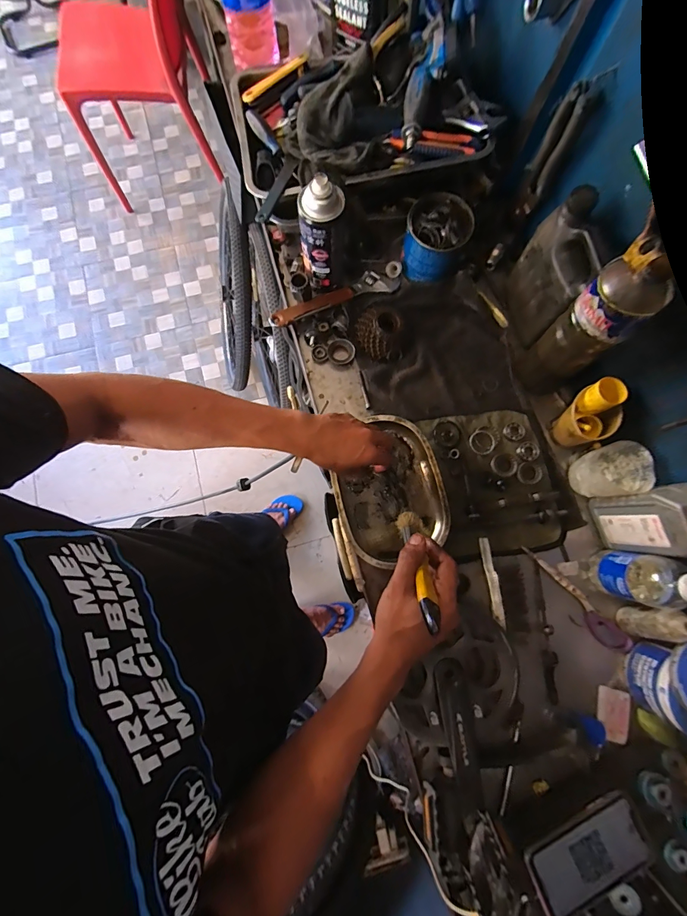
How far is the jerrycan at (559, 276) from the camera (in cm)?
53.6
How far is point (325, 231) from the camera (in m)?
0.525
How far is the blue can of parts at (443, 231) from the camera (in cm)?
60.1
